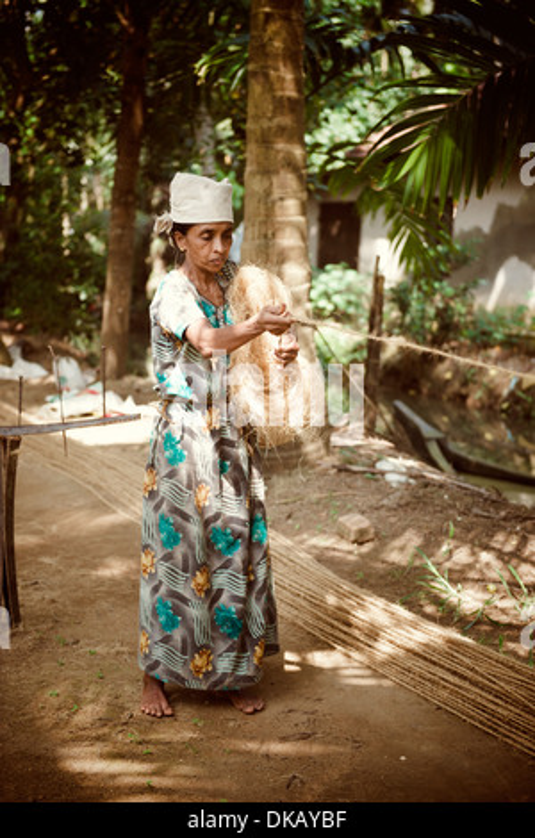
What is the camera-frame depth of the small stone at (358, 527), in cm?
368.0
